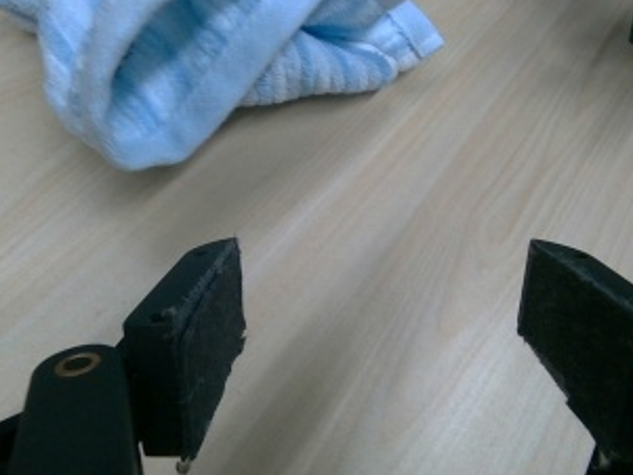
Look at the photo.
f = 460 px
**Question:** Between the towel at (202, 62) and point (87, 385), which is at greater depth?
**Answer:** the towel at (202, 62)

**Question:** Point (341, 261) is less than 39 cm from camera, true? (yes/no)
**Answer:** yes

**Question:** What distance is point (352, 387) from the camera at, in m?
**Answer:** about 0.159 m

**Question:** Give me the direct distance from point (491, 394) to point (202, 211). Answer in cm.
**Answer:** about 13.0 cm

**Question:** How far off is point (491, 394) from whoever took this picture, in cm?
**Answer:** about 16.6 cm

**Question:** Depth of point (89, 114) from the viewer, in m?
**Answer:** about 0.139 m

